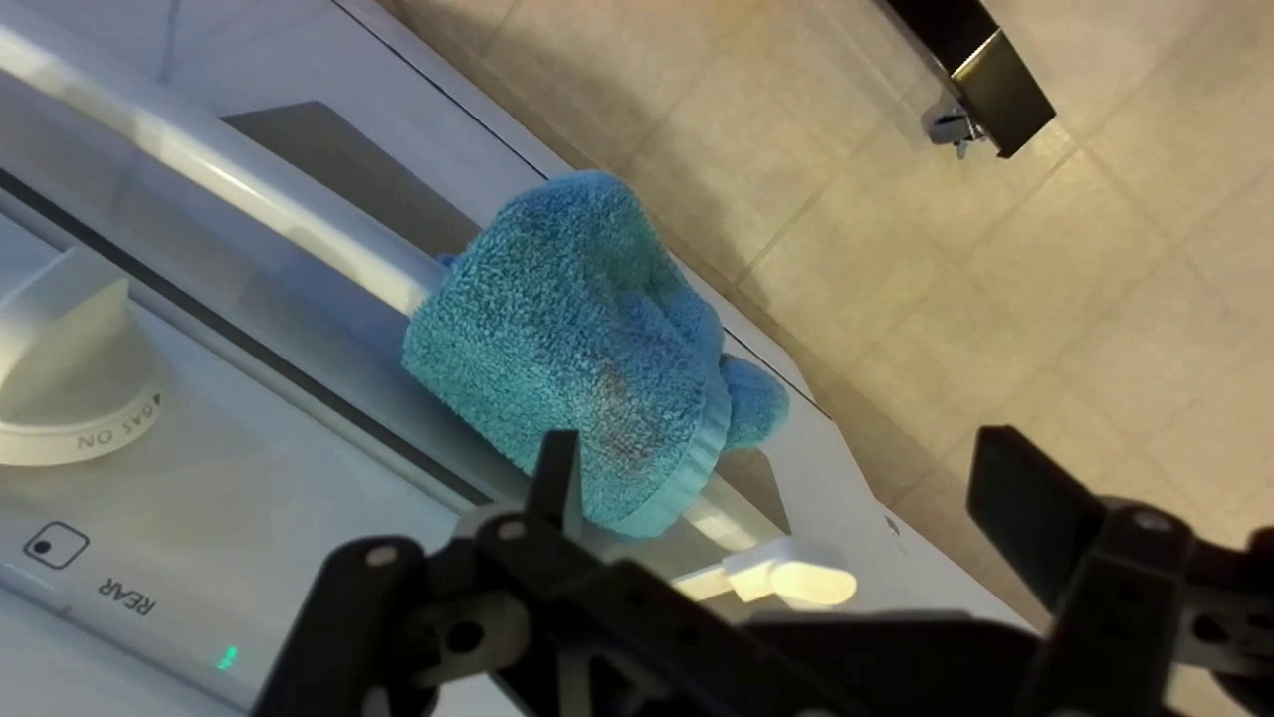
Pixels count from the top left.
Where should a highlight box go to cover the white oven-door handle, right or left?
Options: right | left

left

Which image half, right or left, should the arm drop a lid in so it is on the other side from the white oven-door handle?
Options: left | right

right

